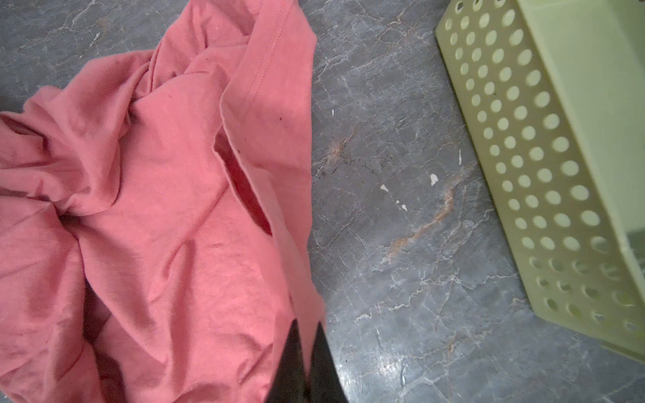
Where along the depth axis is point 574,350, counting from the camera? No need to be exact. 19 cm.
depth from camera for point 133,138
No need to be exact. 20 cm.
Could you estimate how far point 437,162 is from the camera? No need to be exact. 21 cm.
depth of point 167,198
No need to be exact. 20 cm.
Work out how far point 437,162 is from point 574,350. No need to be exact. 18 cm.
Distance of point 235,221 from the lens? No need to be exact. 20 cm.
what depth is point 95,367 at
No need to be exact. 18 cm.
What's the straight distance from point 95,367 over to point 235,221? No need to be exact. 15 cm.
